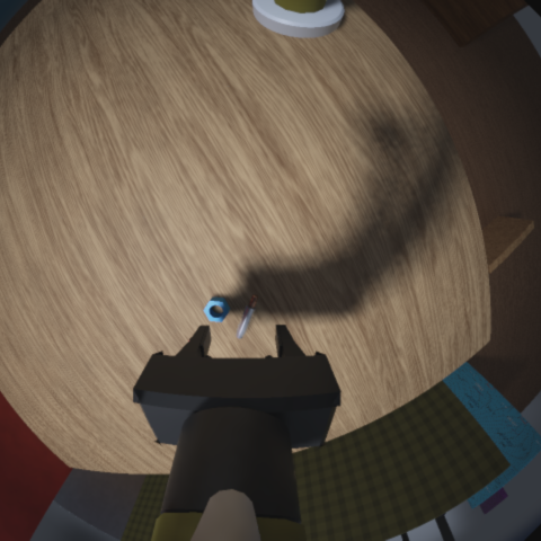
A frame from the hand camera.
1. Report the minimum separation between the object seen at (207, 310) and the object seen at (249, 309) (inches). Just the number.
0.5
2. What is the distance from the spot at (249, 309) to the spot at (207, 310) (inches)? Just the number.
1.4
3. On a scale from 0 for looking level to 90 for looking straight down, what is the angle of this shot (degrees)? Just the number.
76
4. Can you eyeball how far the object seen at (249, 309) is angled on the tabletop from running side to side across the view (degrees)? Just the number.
69
